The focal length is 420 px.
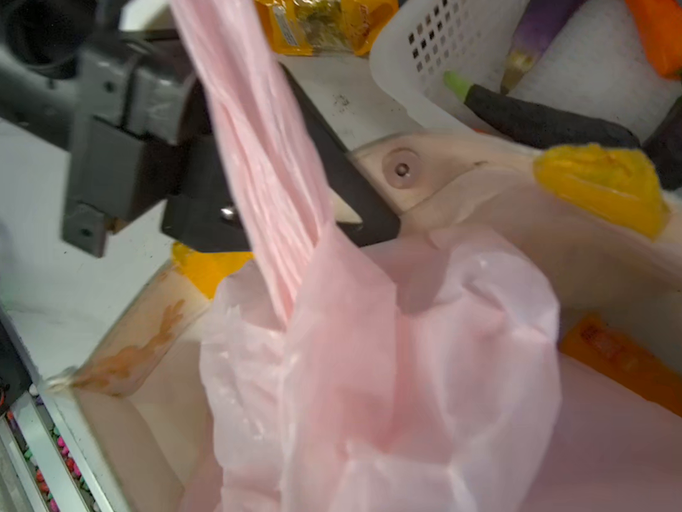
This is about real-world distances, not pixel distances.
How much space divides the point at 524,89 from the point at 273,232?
0.367 metres

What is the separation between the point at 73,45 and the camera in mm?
137

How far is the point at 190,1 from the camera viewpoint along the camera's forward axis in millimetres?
95

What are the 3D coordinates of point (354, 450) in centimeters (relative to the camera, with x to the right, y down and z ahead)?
(0.2, 3.1, 7.4)

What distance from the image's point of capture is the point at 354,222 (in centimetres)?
16.3

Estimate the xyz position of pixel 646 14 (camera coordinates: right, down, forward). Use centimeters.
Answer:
(26.6, -19.7, 34.8)

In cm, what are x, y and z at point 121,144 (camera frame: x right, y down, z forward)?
(-6.1, -2.9, 11.6)

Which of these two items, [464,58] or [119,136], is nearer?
[119,136]

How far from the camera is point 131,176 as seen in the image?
0.397ft

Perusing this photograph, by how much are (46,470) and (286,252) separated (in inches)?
17.22

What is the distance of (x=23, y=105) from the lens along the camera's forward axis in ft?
0.463

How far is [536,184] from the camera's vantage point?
0.483ft

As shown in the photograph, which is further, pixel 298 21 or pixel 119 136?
pixel 298 21

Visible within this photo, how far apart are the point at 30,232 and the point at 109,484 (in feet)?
1.475

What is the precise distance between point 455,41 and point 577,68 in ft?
0.386

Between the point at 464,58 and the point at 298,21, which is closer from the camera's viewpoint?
the point at 464,58

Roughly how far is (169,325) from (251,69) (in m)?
0.125

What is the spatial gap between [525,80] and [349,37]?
17.8cm

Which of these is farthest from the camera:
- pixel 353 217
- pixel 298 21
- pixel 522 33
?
pixel 298 21

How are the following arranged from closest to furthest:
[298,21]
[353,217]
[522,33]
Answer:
[353,217] < [522,33] < [298,21]

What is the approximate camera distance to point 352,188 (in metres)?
0.155

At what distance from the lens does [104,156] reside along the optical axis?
11.8 centimetres

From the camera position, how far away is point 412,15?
1.043 feet
